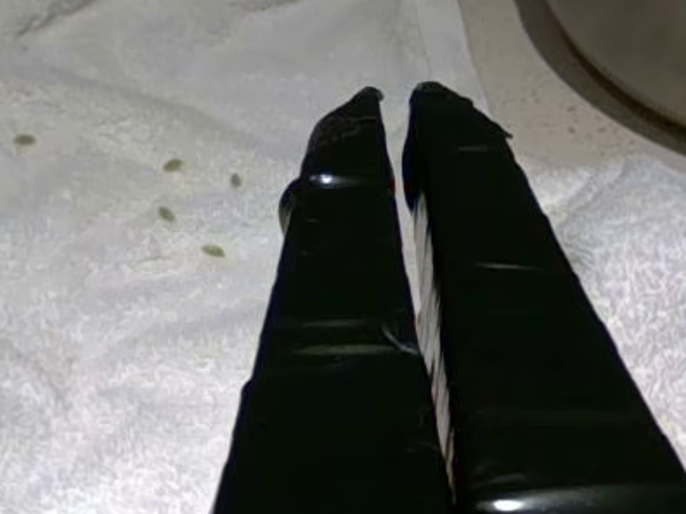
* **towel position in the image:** (115, 70)
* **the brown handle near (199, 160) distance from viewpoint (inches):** not in frame
